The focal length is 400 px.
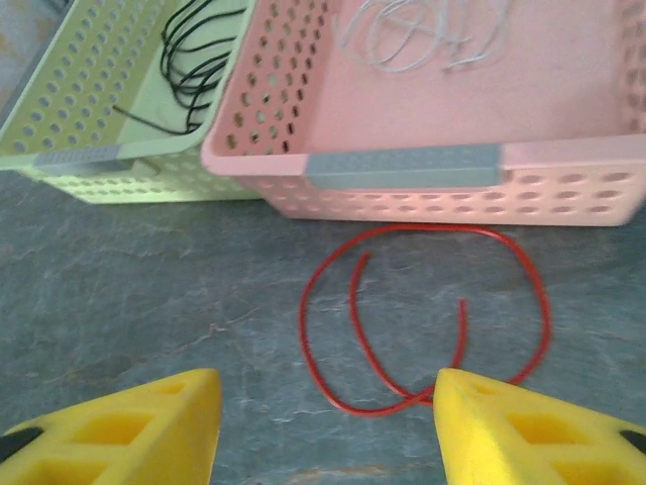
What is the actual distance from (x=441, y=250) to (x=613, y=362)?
9.3cm

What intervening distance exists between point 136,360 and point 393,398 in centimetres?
17.9

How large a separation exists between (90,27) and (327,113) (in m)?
0.246

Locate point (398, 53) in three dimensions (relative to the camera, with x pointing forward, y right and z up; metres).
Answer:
(0.290, 0.053, 0.138)

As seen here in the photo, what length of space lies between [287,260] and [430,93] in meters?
0.147

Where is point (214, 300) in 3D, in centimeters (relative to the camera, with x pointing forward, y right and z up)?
(26.7, -7.6, -4.1)

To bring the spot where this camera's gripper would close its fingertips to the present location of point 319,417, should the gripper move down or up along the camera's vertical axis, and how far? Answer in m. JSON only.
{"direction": "down", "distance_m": 0.061}

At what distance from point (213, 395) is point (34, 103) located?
1.114 feet

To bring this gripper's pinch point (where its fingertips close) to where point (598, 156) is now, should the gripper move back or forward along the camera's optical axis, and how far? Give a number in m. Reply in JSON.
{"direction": "forward", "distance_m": 0.035}

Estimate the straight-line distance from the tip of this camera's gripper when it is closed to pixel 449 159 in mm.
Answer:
96

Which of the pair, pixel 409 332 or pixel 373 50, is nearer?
pixel 409 332

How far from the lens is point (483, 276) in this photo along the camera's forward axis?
0.209 metres

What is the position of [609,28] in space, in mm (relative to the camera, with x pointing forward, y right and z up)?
(234, 169, 126)

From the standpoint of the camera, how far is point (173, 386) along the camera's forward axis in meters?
0.080

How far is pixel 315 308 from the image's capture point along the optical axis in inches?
9.35

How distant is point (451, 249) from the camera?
0.222 metres

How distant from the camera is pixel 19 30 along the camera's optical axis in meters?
0.593

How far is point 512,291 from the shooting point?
0.201m

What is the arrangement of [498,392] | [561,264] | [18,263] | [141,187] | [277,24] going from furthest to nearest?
[18,263] > [141,187] > [277,24] > [561,264] > [498,392]

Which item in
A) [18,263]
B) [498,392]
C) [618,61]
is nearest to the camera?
[498,392]

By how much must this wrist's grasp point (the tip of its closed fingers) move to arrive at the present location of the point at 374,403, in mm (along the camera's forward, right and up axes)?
(111, 24, -50)

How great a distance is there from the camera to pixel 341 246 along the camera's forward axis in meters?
0.244

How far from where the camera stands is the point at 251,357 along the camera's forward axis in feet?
0.787

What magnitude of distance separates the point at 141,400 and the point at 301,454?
159mm

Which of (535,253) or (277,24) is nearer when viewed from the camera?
(535,253)

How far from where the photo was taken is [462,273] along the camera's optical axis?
0.214 metres

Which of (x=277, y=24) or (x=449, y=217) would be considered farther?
(x=277, y=24)
